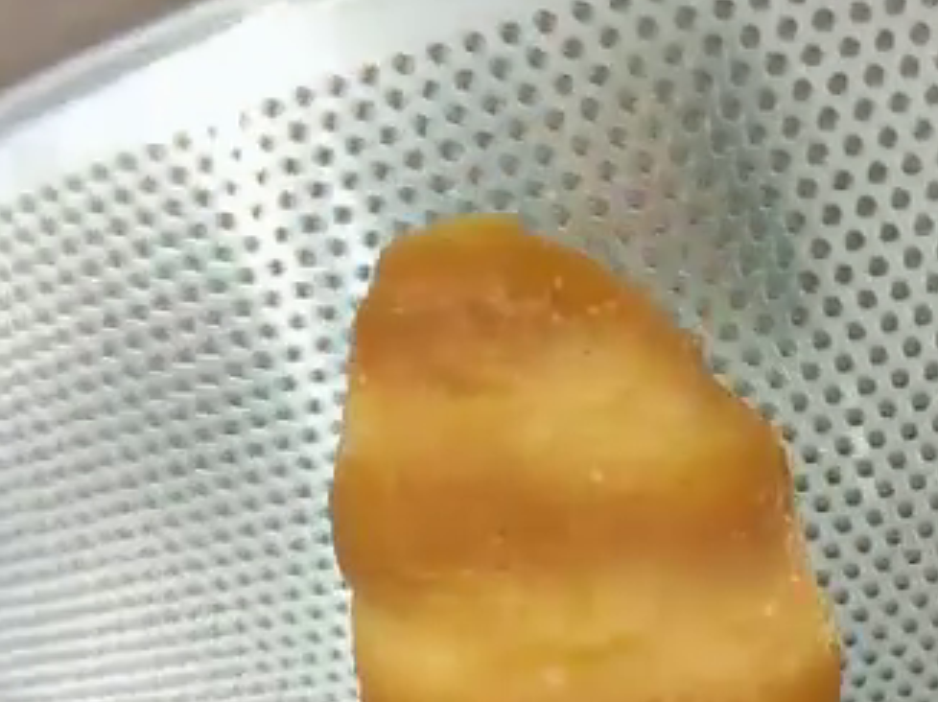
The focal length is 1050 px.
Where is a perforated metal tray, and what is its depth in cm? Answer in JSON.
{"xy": [844, 73], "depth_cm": 21.5}
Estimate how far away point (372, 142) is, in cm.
22.5
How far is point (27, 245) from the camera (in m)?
0.237
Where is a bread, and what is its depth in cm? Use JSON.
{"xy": [599, 663], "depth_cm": 8.6}
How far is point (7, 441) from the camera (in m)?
0.258
